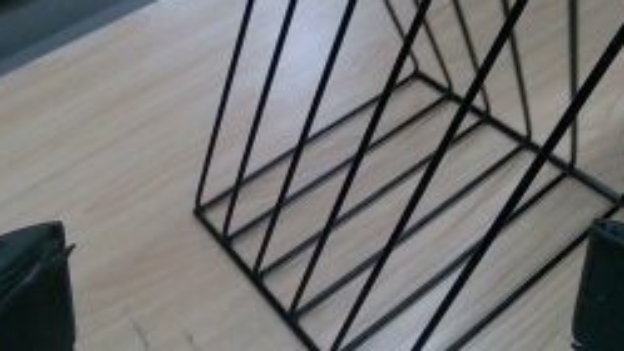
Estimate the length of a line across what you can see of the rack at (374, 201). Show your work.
True span ≈ 25.4 cm
Edge pixels: (219, 110), (615, 210)
Span in pixels = sqrt((615 - 219)^2 + (210 - 110)^2) = 408 px
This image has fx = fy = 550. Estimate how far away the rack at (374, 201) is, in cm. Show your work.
Distance = focal length * true span / span in pixels = 550 * 25.4 / 408 = 34.2 cm
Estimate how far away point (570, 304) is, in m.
0.272
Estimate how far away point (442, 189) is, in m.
0.324
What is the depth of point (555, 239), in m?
0.295
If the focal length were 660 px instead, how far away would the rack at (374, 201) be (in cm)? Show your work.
Distance = focal length * true span / span in pixels = 660 * 25.4 / 408 = 41.1 cm
